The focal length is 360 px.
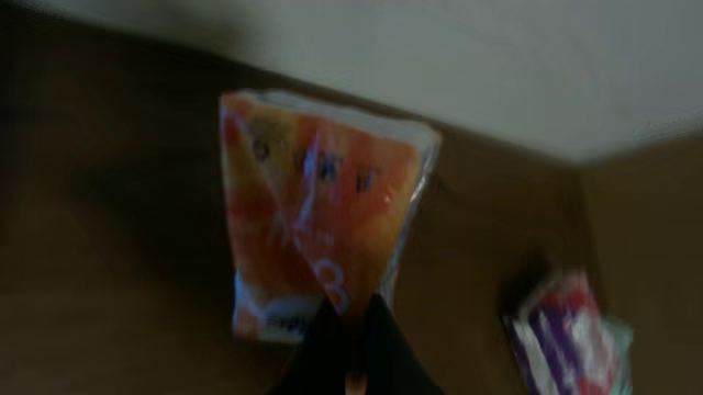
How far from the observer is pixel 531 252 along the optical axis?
0.484m

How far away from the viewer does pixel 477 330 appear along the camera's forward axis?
37.2 cm

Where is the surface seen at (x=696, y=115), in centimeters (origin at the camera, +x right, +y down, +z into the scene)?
(47.6, -11.0, 48.3)

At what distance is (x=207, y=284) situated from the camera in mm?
223

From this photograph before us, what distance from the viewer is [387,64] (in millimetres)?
274

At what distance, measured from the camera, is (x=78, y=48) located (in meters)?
0.213

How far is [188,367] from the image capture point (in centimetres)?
20.5

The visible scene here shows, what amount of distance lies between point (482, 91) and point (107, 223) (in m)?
0.317

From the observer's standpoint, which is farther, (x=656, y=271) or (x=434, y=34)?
(x=656, y=271)

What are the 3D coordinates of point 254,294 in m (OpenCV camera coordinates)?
(-0.026, 0.027, 0.099)

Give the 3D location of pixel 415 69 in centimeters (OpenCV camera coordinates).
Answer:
(5.4, -10.1, 28.5)

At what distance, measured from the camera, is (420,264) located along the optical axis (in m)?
0.344

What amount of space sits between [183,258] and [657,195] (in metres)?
0.686

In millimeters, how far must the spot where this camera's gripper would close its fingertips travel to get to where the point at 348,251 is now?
23

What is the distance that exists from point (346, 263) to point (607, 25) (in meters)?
0.295

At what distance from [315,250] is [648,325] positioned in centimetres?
71.0

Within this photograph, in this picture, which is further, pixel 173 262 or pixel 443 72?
pixel 443 72

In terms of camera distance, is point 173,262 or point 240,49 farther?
point 240,49

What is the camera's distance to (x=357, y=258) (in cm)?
8.6

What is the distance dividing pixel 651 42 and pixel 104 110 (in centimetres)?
41.7

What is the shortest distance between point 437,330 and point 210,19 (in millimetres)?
315

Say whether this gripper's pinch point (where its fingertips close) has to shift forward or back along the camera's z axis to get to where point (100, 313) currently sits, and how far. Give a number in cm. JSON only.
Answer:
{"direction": "forward", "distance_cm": 9.2}

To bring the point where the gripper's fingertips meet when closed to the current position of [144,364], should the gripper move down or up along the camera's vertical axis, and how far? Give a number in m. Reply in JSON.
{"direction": "down", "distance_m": 0.058}

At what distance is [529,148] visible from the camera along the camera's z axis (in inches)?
21.50

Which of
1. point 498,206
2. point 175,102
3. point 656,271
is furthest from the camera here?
point 656,271

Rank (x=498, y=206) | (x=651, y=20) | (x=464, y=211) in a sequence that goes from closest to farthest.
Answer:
(x=651, y=20), (x=464, y=211), (x=498, y=206)

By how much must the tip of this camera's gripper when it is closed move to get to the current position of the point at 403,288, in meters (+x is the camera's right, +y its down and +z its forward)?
(0.050, 0.049, 0.228)
